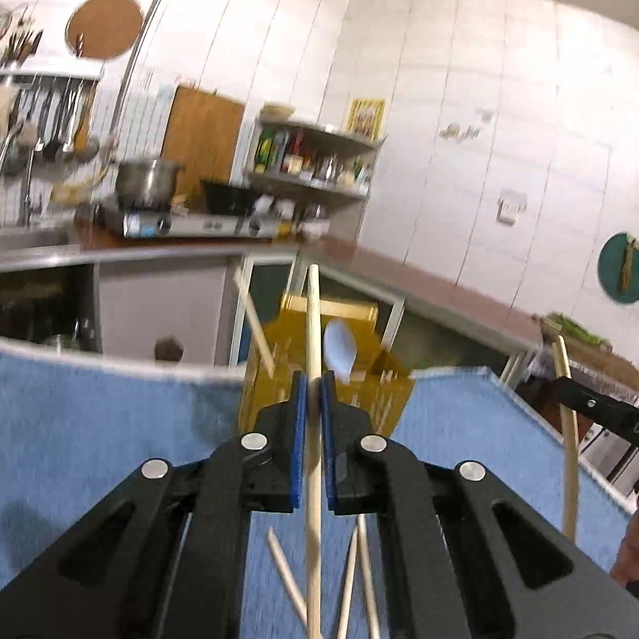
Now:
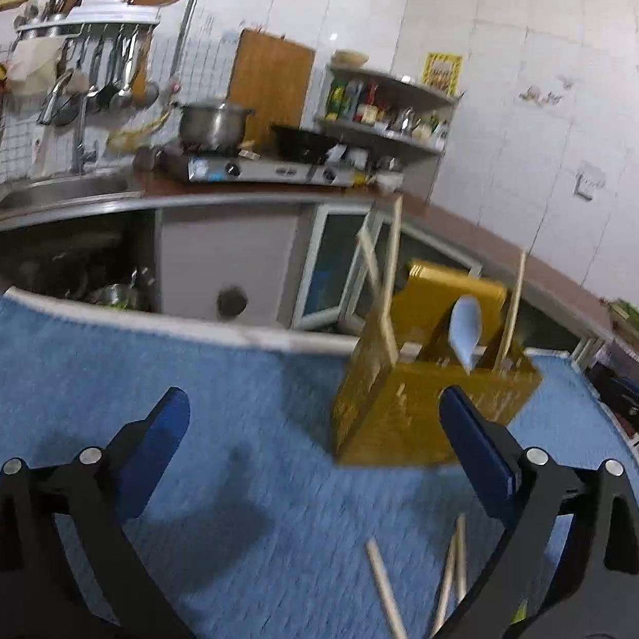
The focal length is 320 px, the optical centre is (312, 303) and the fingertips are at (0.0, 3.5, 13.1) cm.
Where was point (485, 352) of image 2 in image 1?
[369, 369]
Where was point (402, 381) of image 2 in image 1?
[281, 393]
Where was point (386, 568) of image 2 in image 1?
[285, 553]
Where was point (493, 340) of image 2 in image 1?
[373, 357]
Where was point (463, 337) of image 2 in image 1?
[338, 355]
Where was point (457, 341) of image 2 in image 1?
[332, 358]
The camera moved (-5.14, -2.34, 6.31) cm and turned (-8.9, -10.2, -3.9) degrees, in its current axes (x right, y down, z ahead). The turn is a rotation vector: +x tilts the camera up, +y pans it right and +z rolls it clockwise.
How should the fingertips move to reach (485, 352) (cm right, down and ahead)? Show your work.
Same point in image 1: (369, 369)
Lens distortion: too large to triangulate
Depth ≈ 28.8 cm
Right of the camera ≈ 17.6 cm
Down from the camera ≈ 5.0 cm
From the fingertips = (right, down, depth) − fingertips = (17.6, 5.0, 28.8) − (0.0, 3.5, 13.1) = (17.6, 1.5, 15.7) cm
Between the fingers? no
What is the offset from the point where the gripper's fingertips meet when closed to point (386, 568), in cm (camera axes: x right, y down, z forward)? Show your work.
Same point in image 1: (285, 553)
Lens distortion: too large to triangulate
Depth ≈ 17.6 cm
Right of the camera ≈ 5.7 cm
Down from the camera ≈ 20.3 cm
From the fingertips = (right, down, depth) − fingertips = (5.7, 20.3, 17.6) − (0.0, 3.5, 13.1) = (5.7, 16.8, 4.5) cm
Between the fingers? no
